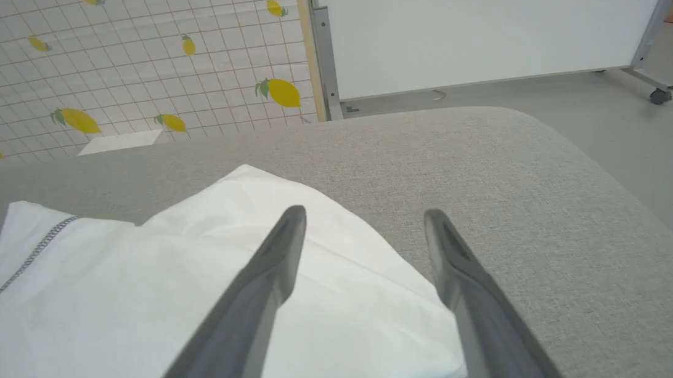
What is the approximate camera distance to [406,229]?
0.25 meters

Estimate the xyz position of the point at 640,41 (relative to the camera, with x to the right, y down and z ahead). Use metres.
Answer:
(1.069, -0.522, 0.964)

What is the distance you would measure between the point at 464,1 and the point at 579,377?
3.365 feet

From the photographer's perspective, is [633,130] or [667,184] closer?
[667,184]

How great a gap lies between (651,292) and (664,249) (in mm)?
54

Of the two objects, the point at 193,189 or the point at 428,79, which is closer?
the point at 193,189

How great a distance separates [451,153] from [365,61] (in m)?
0.78

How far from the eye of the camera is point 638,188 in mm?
673

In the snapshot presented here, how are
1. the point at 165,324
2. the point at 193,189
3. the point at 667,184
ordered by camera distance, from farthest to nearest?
the point at 667,184, the point at 193,189, the point at 165,324

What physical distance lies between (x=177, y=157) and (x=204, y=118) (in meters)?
0.59

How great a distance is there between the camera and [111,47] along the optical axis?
766mm

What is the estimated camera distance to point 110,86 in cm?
82.9

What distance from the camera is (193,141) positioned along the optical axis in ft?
1.33

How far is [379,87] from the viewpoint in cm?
106.3

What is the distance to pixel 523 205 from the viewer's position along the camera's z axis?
26.5 cm

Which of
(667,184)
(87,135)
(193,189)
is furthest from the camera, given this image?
(87,135)

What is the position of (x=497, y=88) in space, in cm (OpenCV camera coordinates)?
(62.5, -39.1, 113.6)

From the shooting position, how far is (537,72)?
3.419ft

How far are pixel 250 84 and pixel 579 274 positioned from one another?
83.4 centimetres

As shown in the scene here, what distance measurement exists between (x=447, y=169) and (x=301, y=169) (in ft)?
0.50

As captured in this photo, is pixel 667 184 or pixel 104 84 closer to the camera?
pixel 667 184

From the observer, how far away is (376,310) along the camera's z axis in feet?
0.58

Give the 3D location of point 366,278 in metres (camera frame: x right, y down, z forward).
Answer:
(0.019, 0.055, 0.187)
